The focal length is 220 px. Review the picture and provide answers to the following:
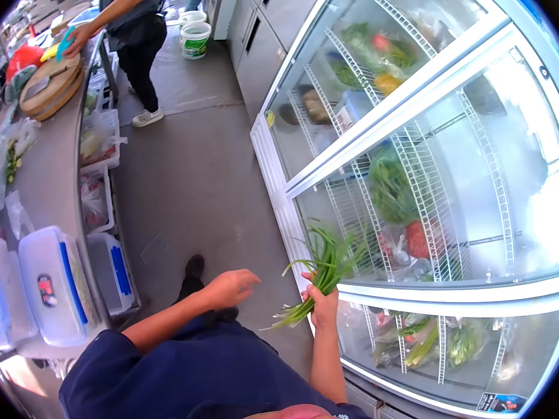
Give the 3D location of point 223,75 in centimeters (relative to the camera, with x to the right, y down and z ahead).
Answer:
(-54.6, -131.2, 177.1)

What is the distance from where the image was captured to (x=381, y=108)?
552mm

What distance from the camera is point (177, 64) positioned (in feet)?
5.215

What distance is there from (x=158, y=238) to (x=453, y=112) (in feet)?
6.080

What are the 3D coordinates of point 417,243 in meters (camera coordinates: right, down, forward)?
(0.621, 0.158, 0.814)

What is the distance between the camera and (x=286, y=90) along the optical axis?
110.0cm

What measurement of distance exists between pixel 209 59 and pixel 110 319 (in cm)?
226.1

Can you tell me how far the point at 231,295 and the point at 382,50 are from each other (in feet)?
3.188

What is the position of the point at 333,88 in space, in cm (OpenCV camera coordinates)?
(23.9, -52.4, 80.8)

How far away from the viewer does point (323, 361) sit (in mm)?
415

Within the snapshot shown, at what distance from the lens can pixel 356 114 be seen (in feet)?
2.420

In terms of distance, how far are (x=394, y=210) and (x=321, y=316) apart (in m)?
0.537

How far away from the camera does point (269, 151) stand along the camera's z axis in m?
1.343

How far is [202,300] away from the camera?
40.0cm

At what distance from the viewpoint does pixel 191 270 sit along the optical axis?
1.233 meters

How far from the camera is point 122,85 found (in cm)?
134.1

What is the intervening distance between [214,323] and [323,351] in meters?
0.285

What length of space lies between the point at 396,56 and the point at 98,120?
156.9 cm
